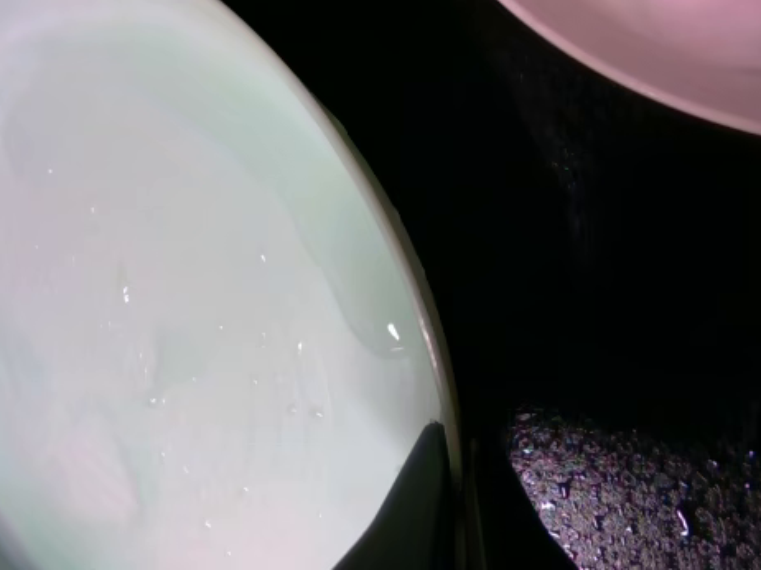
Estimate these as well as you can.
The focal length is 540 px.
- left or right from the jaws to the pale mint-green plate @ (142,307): left
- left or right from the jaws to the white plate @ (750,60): right
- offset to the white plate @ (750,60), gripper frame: 0.050 m right, 0.066 m up, 0.022 m forward
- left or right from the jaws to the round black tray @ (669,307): right
